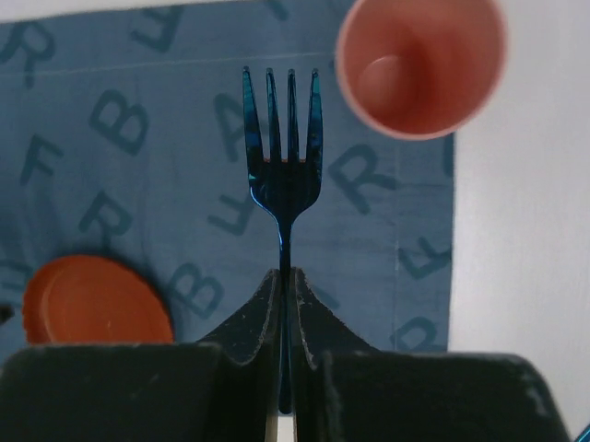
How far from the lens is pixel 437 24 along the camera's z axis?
22.3 centimetres

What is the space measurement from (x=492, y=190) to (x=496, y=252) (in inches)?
2.29

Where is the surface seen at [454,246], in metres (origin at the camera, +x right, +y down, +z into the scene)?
(0.148, 0.021, 0.332)

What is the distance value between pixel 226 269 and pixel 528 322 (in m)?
0.295

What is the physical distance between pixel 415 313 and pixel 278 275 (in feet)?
0.849

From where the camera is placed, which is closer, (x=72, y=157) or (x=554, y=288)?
(x=554, y=288)

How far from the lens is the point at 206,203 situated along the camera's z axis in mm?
351

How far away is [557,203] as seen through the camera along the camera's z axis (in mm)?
314

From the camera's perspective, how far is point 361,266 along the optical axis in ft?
1.133

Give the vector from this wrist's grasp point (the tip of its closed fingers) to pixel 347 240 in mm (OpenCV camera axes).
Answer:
(53, -4, 193)

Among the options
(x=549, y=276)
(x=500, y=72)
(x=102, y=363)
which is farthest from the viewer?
(x=549, y=276)

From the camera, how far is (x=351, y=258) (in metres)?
0.345

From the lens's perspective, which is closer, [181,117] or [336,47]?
[336,47]

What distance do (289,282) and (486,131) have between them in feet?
0.878

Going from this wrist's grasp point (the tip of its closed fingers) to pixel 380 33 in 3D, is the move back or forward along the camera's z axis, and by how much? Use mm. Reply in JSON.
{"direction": "forward", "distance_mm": 99}

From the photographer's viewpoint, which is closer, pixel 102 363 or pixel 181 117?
pixel 102 363

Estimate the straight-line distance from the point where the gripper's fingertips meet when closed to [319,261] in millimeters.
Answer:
203

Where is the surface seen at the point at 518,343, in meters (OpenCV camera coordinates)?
(0.215, 0.116, 0.344)

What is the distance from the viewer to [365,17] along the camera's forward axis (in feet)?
0.667

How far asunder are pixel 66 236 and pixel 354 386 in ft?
1.400

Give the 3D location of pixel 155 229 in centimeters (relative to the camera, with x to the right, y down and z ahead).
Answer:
(-14.0, 0.6, 36.3)

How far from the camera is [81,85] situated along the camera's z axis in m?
0.343

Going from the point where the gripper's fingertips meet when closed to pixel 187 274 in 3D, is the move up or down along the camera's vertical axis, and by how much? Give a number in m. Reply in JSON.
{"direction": "down", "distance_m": 0.032}

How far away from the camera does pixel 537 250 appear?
0.324 meters

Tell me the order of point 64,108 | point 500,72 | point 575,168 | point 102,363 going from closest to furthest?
point 102,363 < point 500,72 < point 575,168 < point 64,108

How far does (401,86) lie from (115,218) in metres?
0.301

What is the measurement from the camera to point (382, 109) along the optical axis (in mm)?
311
